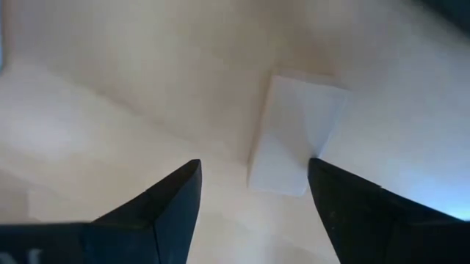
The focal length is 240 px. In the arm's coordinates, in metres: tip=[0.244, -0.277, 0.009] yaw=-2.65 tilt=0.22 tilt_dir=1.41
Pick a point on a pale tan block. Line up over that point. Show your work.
Pale tan block: pixel (294, 139)
Going straight down, the gripper lands at: (259, 148)
Gap right in the picture ≈ 0.017 m
Gap up in the picture ≈ 0.007 m
Picture right, in the arm's axes = (cos(yaw), sin(yaw)) = (cos(-2.65), sin(-2.65)) = (-0.882, -0.472)
Picture up, in the arm's axes = (-sin(yaw), cos(yaw)) = (0.472, -0.882)
Move = gap right × picture right + gap up × picture up = 0.017 × (-0.882, -0.472) + 0.007 × (0.472, -0.882) = (-0.012, -0.014) m
Target = tip + move = (0.244, -0.277) + (-0.012, -0.014) = (0.232, -0.291) m
Distance to move = √((-0.012)² + (-0.014)²) = 0.018 m
Lined up to begin with (within 0.02 m)? 0.018 < 0.02, so yes
